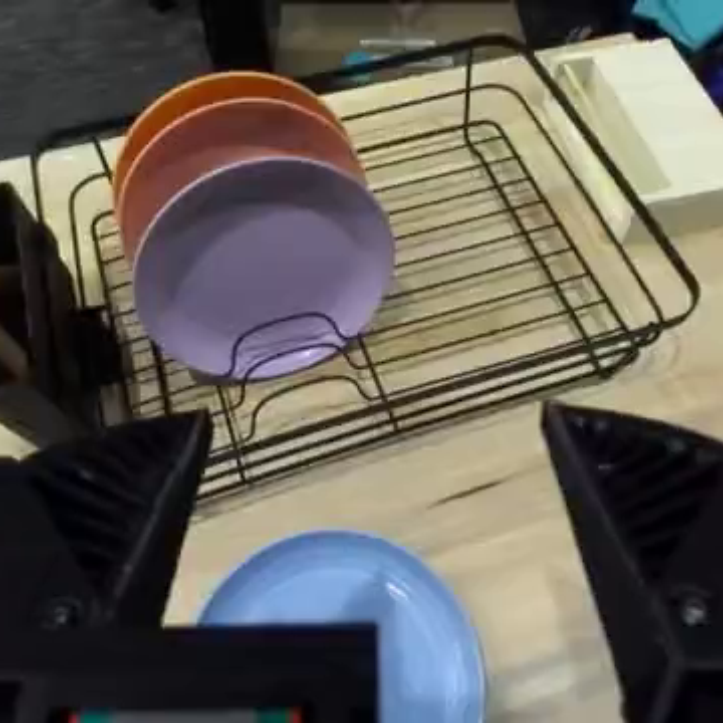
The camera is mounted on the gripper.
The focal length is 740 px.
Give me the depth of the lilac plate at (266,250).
0.496 metres
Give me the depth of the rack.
0.575 metres
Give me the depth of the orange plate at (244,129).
0.482 metres
